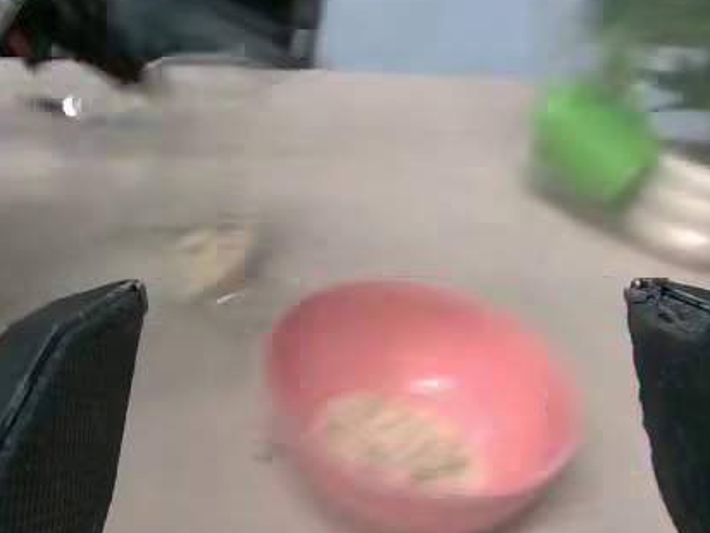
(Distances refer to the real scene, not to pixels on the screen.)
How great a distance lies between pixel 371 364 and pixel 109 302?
0.790 ft

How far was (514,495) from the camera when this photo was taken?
0.222 meters

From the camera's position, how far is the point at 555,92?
519mm

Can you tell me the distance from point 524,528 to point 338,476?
3.23 inches

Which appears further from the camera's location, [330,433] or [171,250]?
[171,250]

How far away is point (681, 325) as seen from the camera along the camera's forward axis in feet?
0.281

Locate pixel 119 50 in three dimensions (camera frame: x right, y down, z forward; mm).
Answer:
(-150, -138, 420)

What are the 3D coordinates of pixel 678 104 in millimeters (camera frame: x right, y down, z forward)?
(223, -112, 474)

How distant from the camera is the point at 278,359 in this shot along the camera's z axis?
11.45 inches

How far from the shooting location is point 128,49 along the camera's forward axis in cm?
42.6

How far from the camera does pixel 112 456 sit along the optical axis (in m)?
0.087

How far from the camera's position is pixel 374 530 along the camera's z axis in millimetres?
259

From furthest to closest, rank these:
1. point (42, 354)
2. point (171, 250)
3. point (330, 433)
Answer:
point (171, 250) > point (330, 433) > point (42, 354)

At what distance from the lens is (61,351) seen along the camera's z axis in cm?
7.2

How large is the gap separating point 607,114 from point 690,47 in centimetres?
6.9

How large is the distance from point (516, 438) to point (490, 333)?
4.9 cm

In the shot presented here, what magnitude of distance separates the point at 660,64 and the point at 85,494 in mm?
485

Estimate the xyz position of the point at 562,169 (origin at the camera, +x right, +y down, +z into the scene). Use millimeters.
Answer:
(157, -74, 519)

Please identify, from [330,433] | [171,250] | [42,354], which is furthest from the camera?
[171,250]

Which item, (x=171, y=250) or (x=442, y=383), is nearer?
(x=442, y=383)

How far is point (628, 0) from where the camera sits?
472mm
